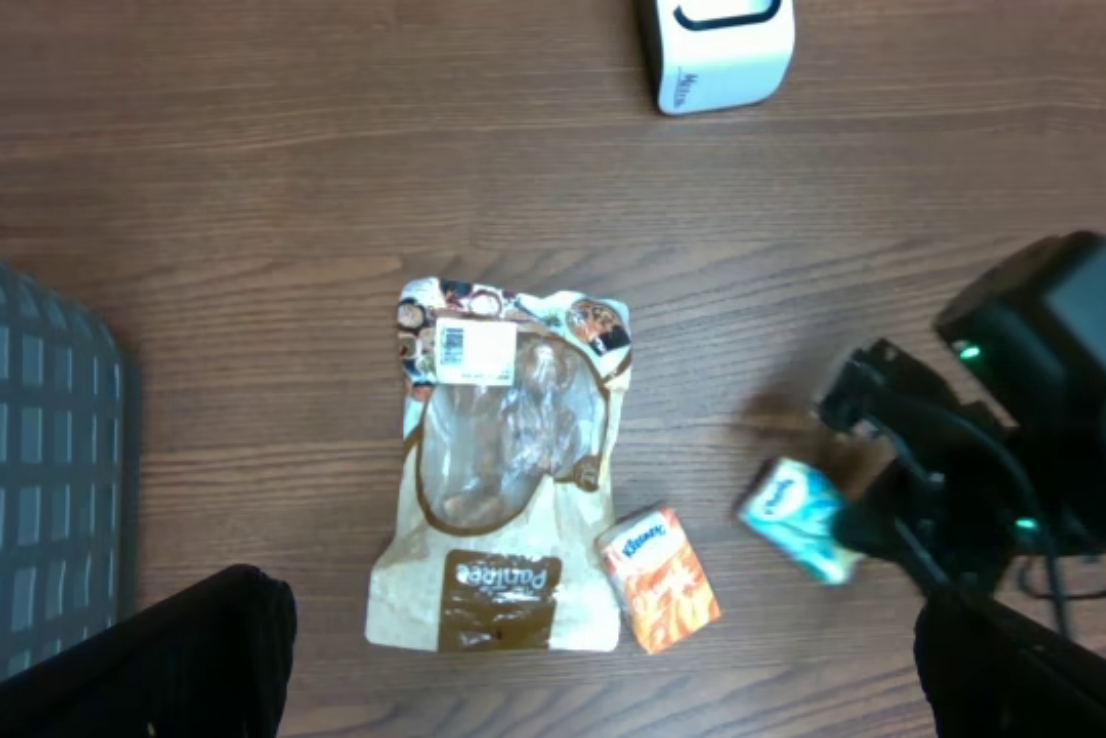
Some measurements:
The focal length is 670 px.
Should a rope on the grey basket located at (41, 427) be pulled rightwards to centre it in the frame? Answer: yes
Splitting the image down the middle and listing items per half, on which half's list, left or right, does the grey basket located at (41, 427) appear? Answer: left
